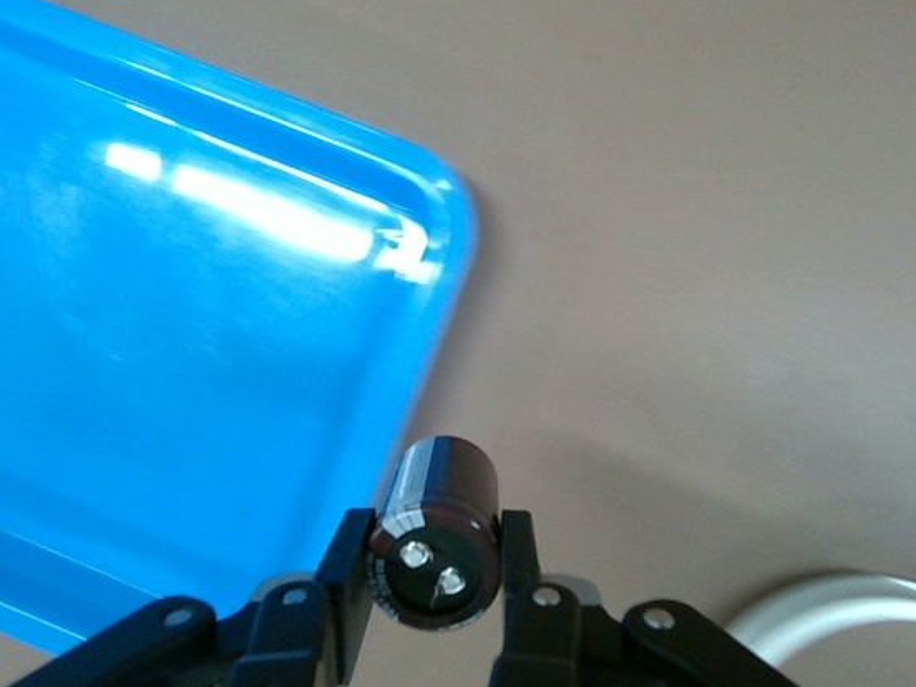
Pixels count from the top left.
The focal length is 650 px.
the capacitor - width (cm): 2.7
